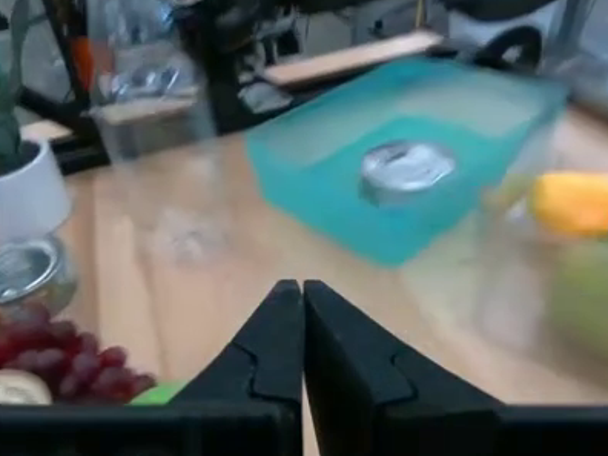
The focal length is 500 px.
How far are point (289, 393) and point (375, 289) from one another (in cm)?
33.9

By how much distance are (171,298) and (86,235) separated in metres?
0.139

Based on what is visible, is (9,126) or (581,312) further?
(9,126)

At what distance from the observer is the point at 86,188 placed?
0.543 meters

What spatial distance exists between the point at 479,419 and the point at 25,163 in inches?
20.28

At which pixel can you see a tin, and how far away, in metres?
(409, 168), 0.461 metres

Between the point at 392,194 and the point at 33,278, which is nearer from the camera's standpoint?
the point at 33,278

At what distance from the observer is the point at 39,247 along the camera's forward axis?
1.323ft

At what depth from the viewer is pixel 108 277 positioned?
422 mm

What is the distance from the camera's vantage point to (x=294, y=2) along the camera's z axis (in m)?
0.433

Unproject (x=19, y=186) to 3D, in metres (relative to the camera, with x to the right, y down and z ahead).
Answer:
(-0.265, -0.038, 0.433)

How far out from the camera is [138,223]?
48.3 cm

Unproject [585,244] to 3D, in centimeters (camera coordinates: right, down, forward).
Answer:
(18.5, 1.1, 35.1)

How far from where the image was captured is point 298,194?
0.446 meters

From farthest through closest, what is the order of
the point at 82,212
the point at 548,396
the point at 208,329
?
1. the point at 82,212
2. the point at 208,329
3. the point at 548,396

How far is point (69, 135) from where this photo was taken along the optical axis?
576 mm

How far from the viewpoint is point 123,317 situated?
15.13 inches

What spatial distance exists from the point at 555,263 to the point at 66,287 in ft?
1.220

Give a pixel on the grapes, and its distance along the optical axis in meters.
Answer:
(63, 367), 0.297 meters
